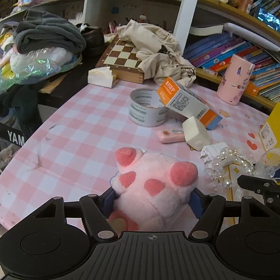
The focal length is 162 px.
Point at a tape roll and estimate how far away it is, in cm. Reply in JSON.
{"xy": [146, 107], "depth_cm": 27.9}
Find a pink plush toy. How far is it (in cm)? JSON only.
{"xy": [153, 183], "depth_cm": 11.8}
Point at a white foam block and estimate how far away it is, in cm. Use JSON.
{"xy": [196, 133], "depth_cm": 26.1}
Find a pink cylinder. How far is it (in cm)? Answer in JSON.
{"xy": [235, 79], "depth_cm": 41.7}
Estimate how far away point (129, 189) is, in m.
0.121
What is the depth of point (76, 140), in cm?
25.2
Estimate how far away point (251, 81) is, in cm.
52.5
